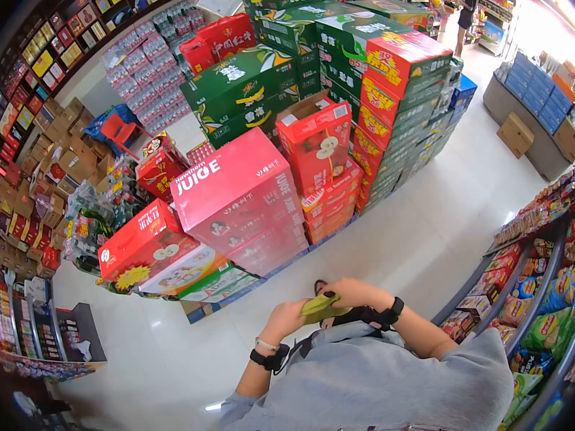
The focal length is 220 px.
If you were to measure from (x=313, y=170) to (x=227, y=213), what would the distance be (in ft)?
1.10

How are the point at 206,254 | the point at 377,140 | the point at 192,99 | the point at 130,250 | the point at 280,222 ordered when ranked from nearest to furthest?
the point at 130,250, the point at 192,99, the point at 377,140, the point at 206,254, the point at 280,222

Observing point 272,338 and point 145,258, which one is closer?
point 272,338

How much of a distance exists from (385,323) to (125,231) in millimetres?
792

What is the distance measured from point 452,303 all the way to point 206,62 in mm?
2101

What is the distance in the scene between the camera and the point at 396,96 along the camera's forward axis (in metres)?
0.50

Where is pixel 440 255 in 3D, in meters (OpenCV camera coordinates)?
(1.125, 0.313, 1.333)

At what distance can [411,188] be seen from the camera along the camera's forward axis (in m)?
1.46

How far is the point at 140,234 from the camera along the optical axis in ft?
1.88

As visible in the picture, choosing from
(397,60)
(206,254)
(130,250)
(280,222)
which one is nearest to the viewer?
(397,60)

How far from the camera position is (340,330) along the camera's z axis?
478mm

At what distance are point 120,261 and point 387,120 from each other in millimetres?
974

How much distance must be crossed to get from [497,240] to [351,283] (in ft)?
4.96

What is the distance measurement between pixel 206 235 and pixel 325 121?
0.50 meters

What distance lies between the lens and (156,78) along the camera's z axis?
2009 millimetres

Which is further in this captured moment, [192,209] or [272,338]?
[192,209]

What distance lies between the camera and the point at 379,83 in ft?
1.73

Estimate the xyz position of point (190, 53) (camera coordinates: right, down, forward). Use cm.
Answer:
(-54.7, -88.2, 89.0)

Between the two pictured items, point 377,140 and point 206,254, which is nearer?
point 377,140

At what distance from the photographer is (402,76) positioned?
43.8 cm

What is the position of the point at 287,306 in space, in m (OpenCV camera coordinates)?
(-0.001, 0.203, 0.462)

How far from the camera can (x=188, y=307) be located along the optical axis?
5.008 feet

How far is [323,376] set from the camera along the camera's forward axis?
261 mm
